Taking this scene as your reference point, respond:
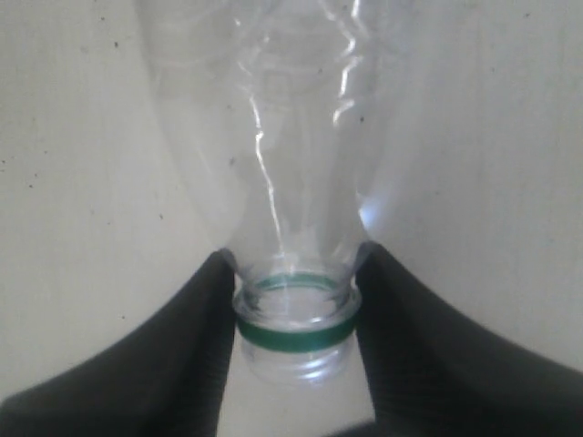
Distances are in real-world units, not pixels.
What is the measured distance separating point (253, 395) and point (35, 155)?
0.128 meters

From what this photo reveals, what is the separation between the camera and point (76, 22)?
158mm

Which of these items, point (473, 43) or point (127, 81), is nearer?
point (473, 43)

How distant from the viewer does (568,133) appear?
109mm

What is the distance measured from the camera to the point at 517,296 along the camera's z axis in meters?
0.122

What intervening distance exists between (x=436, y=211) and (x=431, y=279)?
0.81 inches

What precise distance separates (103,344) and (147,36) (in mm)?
129

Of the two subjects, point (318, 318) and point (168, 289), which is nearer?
point (318, 318)

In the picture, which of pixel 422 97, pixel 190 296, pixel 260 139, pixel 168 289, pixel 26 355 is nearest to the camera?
pixel 190 296

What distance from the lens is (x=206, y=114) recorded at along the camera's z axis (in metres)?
0.146

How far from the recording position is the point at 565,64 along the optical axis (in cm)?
10.6

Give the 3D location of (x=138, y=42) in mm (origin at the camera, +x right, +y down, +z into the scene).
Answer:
(-50, -52, 150)

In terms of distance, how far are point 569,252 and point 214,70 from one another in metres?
0.112

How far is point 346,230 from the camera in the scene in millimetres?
137

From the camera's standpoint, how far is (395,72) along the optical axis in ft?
0.394

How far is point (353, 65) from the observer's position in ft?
0.406

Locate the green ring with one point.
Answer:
[293,334]

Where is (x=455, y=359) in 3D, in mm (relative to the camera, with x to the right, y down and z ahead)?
(26, 25, 71)
